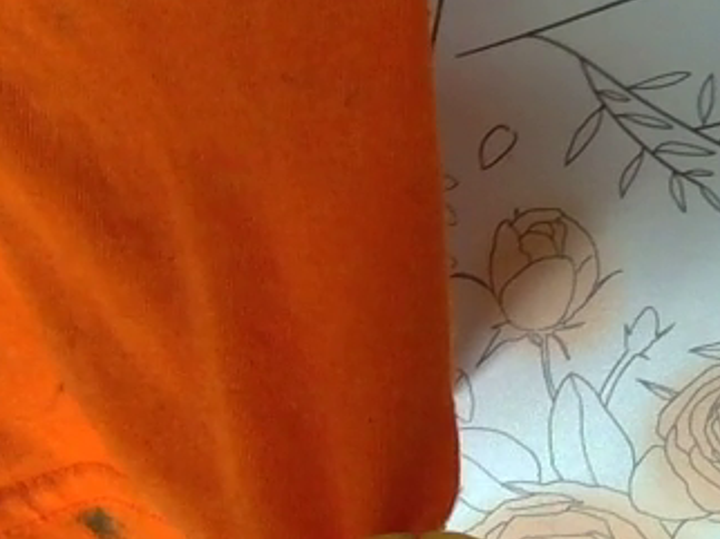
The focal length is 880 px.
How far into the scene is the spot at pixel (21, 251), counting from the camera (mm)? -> ~141 mm
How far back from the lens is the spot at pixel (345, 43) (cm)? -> ~11.5 cm
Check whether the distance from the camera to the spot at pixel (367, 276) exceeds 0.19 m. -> No
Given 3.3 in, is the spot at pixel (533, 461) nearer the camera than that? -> No
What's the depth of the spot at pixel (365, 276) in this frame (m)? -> ~0.122 m
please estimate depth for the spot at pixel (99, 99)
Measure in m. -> ~0.130 m
